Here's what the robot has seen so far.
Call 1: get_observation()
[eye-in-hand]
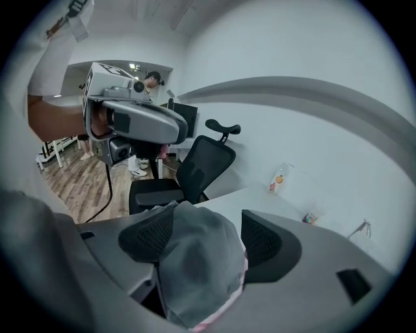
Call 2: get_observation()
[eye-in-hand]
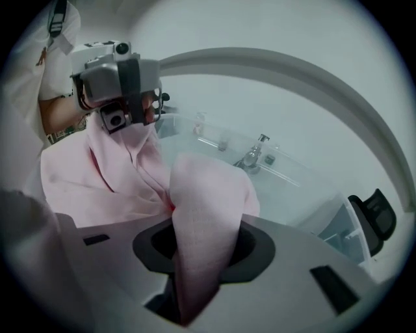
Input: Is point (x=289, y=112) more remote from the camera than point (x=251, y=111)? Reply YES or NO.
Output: NO
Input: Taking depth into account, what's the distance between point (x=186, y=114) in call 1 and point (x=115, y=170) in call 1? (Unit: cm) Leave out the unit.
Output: 177.7
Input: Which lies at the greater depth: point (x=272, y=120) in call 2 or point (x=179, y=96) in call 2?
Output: point (x=179, y=96) in call 2
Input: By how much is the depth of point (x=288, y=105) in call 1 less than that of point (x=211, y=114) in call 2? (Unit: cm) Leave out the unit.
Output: 32.7
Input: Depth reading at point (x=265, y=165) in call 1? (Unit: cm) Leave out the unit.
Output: 67.4
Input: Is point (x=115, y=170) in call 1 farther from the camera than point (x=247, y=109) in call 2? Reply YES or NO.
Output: YES
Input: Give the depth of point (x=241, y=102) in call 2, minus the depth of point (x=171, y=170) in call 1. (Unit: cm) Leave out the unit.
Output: -140.8
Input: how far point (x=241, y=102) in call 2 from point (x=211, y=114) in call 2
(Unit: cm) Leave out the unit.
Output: 28.0
